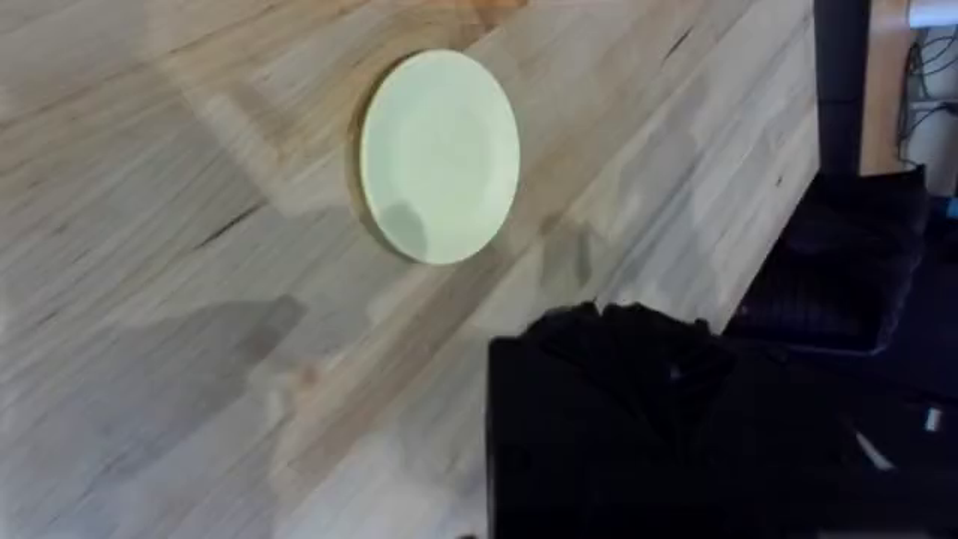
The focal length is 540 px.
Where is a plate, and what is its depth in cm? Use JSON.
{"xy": [440, 134], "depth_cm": 30.4}
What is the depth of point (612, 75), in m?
0.411
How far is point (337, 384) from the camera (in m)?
0.286
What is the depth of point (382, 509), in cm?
32.2
